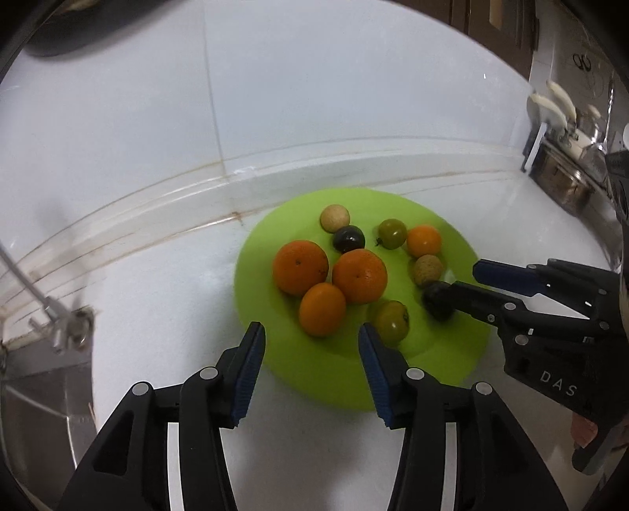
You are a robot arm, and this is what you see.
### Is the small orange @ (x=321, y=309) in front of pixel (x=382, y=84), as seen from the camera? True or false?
true

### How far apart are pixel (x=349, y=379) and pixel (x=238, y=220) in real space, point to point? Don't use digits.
nineteen centimetres

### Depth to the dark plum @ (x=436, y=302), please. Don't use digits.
fifteen centimetres

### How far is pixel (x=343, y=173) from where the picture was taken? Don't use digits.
twenty-six centimetres

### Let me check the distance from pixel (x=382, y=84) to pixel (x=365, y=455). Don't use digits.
thirty-three centimetres

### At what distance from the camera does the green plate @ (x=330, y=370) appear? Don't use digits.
fourteen centimetres

